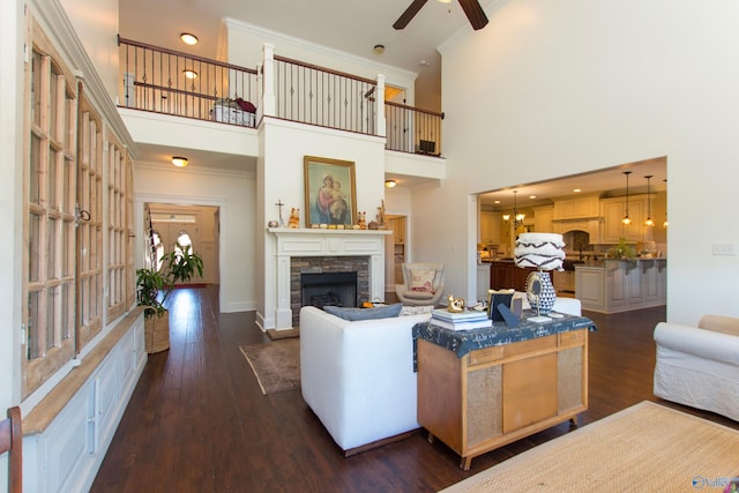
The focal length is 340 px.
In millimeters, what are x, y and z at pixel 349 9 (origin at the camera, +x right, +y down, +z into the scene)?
(-356, -4173, 6023)

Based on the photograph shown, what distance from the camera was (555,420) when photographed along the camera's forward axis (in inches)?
86.5

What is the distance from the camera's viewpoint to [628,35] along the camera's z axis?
4.13m

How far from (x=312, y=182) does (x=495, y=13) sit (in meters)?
4.35

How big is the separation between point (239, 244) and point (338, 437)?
17.6 feet

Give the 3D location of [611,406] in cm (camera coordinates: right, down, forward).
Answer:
(187, 124, 265)

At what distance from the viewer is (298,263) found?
534 centimetres

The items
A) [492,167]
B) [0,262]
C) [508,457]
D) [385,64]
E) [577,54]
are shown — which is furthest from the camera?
[385,64]

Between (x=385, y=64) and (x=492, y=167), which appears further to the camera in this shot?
(x=385, y=64)

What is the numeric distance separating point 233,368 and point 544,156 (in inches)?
199

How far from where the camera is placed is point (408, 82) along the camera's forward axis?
8297mm

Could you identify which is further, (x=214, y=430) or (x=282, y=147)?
(x=282, y=147)

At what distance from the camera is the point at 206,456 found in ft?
6.72

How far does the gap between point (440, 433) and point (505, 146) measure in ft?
16.4

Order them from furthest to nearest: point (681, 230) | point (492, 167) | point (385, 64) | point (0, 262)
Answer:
point (385, 64), point (492, 167), point (681, 230), point (0, 262)

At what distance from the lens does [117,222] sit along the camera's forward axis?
2959mm

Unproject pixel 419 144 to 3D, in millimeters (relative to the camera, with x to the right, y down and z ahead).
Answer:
(1122, -2269, 7629)

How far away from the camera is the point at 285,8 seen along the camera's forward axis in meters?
5.98

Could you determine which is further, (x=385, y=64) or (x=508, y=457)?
(x=385, y=64)

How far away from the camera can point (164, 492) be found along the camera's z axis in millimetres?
1741

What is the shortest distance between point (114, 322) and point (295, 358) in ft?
5.71

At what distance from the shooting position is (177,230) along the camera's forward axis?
11.3 meters

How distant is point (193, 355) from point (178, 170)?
3753 millimetres
